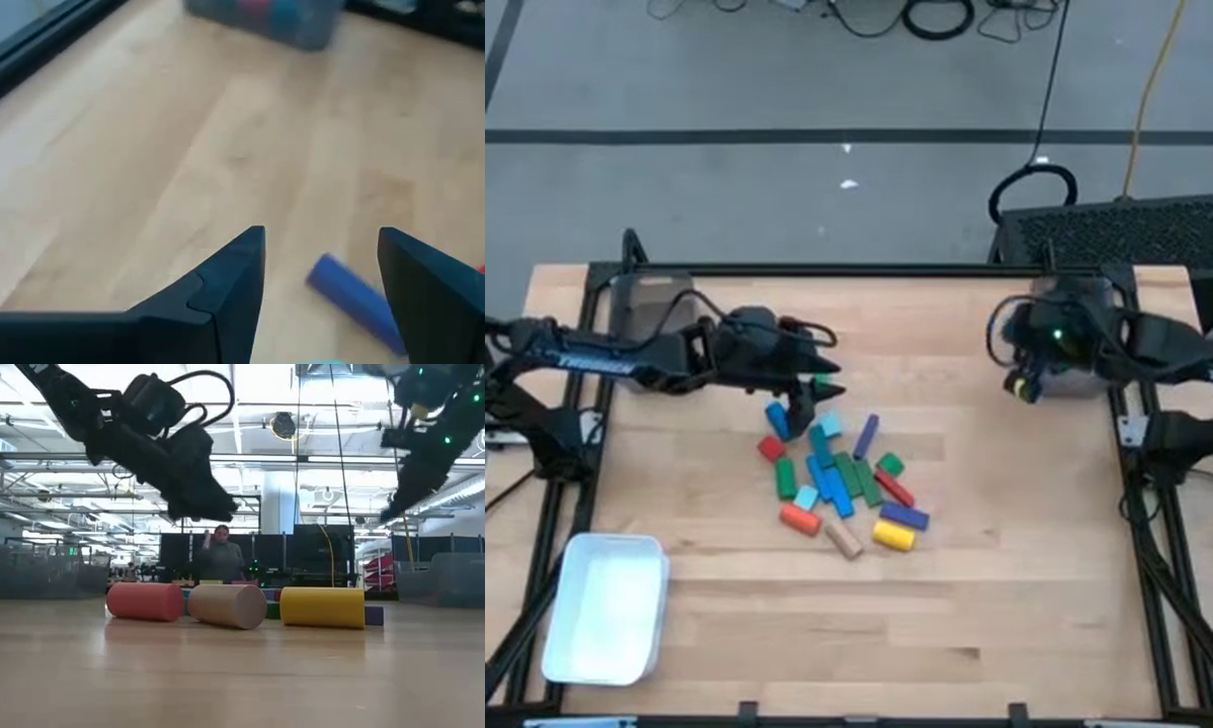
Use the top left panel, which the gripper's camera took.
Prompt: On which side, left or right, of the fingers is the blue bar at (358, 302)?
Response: right

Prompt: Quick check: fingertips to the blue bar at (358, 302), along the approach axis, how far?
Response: about 0.080 meters

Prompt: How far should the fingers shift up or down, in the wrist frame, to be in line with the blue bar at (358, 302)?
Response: down: 0.083 meters

